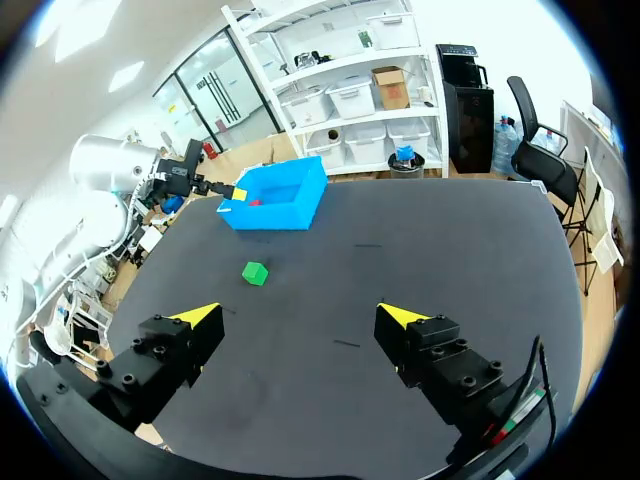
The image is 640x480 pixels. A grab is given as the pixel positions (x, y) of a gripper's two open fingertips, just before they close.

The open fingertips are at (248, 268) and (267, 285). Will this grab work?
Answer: Yes

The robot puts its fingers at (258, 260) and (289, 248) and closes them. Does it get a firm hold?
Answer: No

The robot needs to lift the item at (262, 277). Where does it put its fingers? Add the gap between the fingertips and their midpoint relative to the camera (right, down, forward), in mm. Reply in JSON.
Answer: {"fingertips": [[242, 283], [274, 271]], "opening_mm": 68, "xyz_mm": [-89, 81, 369]}

